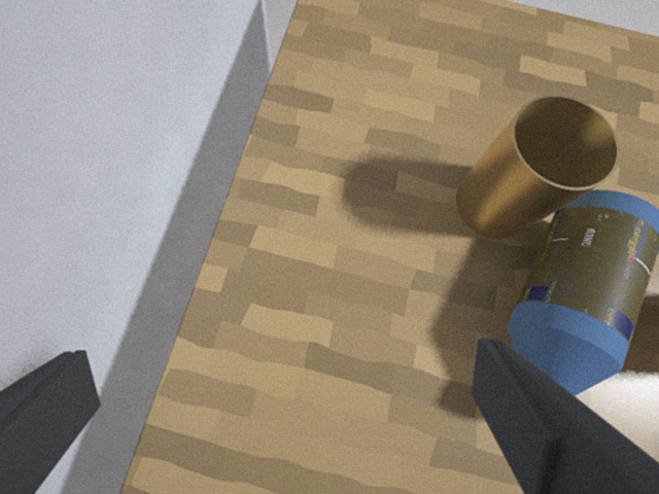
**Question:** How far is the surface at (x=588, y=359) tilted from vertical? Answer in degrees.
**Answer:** around 55°

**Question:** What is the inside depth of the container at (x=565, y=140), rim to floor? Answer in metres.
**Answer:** around 0.094 m

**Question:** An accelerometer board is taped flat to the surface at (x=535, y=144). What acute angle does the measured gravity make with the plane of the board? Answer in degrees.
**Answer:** around 1°

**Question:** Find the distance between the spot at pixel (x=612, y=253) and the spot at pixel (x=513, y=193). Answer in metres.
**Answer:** around 0.072 m

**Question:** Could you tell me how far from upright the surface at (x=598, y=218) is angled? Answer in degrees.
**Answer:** around 54°

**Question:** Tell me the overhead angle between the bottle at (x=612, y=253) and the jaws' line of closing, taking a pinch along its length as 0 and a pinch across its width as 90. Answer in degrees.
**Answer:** around 58°

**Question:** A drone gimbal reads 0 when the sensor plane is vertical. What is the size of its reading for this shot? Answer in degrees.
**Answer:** around 73°

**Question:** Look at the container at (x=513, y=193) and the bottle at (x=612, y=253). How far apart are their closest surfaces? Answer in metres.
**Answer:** around 0.005 m

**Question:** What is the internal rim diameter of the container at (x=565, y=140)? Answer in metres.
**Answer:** around 0.064 m

